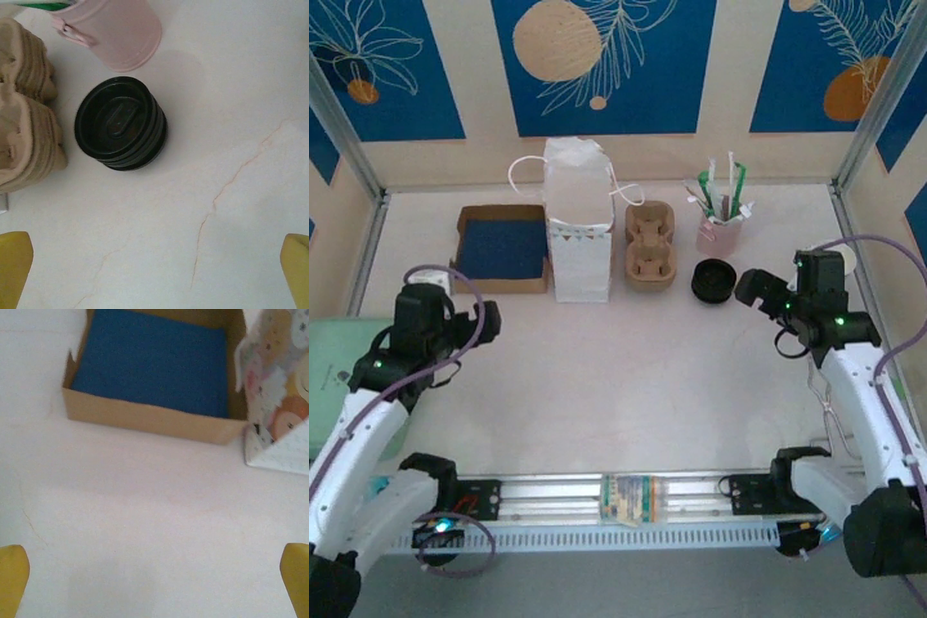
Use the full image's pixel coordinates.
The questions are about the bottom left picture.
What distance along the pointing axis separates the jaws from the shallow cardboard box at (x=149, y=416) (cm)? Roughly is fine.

Around 21 cm

